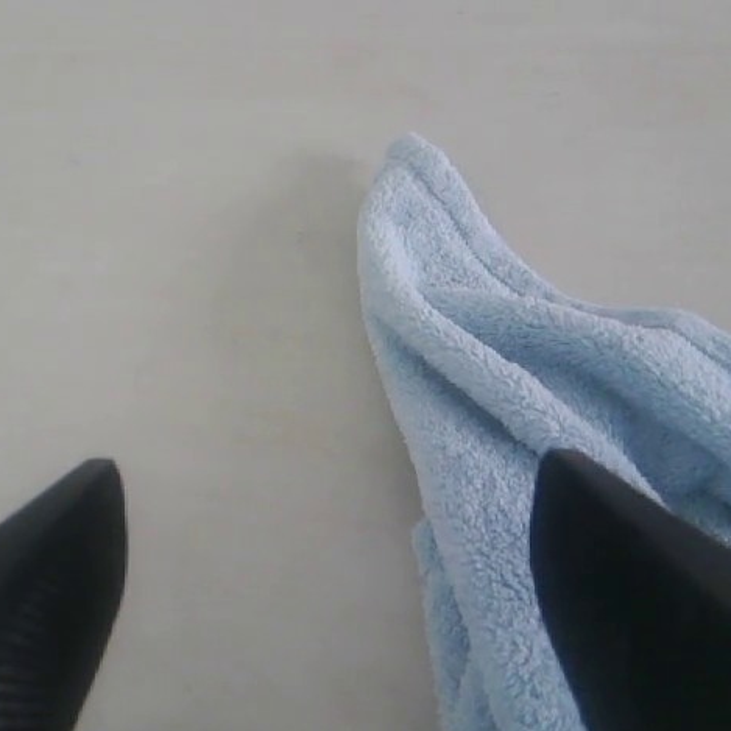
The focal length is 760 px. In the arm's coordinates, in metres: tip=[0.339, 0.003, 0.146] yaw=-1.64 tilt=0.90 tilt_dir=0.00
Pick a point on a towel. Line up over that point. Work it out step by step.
Towel: pixel (607, 393)
Where the gripper would land: (376, 682)
Gap right in the image ≈ 0.090 m
Gap up in the image ≈ 0.096 m
Image right, in the arm's axes = (cos(yaw), sin(yaw)) = (cos(-1.64), sin(-1.64)) = (-0.069, -0.998)
Image up, in the arm's axes = (-sin(yaw), cos(yaw)) = (0.998, -0.069)
Move = gap right * image right + gap up * image up = 0.090 * (-0.069, -0.998) + 0.096 * (0.998, -0.069) = (0.090, -0.096) m
Target = tip + move = (0.339, 0.003) + (0.090, -0.096) = (0.429, -0.093) m
Length of the move = sqrt(0.090^2 + (-0.096)^2) = 0.132 m
Lined up before the move (within 0.02 m)? 0.132 >= 0.02, so no
